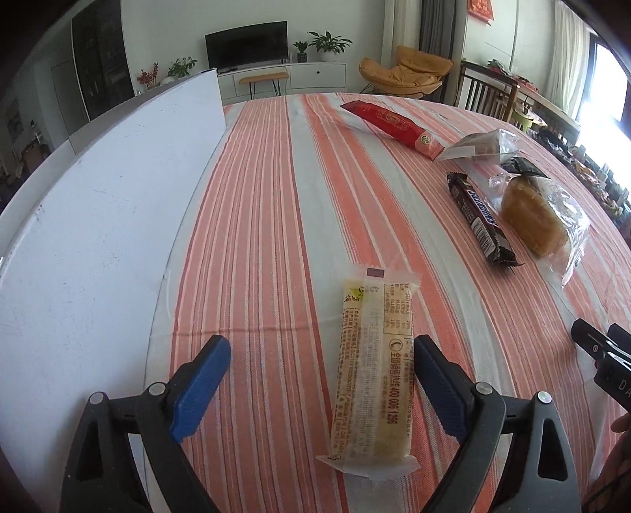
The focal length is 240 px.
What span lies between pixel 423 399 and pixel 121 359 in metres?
0.152

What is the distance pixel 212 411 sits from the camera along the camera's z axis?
0.317 ft

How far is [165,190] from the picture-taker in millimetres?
145

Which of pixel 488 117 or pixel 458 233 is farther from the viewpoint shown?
pixel 488 117

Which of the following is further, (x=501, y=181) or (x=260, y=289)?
(x=501, y=181)

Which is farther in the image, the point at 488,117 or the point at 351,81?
the point at 351,81

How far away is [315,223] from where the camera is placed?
171 mm

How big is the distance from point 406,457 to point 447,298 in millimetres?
95

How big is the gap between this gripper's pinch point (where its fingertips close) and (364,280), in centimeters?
3.9

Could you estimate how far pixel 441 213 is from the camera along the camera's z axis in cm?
18.1

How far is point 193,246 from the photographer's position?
0.160 m

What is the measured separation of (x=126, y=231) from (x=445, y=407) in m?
0.171

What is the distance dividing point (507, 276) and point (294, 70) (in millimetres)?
2712

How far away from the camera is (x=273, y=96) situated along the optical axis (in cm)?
203.6

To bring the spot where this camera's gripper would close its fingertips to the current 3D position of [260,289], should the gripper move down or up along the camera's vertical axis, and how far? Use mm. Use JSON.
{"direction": "up", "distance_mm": 24}

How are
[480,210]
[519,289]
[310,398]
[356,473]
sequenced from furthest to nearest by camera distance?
1. [480,210]
2. [519,289]
3. [310,398]
4. [356,473]

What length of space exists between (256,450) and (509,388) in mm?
139

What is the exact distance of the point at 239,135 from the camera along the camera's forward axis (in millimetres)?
279

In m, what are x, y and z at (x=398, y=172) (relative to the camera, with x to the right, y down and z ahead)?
(0.079, -0.097, 0.217)

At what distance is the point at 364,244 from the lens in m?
0.159

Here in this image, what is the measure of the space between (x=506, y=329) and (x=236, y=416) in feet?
0.537

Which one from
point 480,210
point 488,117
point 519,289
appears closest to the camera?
point 519,289

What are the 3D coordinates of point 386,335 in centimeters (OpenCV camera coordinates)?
(3.2, 3.0, 10.8)

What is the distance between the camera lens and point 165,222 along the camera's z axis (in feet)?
0.486

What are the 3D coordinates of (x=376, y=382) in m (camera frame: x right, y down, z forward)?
(0.025, 0.048, 0.096)

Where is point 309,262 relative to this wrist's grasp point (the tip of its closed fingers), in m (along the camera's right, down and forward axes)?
(-0.005, -0.040, 0.020)

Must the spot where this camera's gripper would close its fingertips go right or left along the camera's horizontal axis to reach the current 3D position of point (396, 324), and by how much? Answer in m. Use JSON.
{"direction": "right", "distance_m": 0.037}
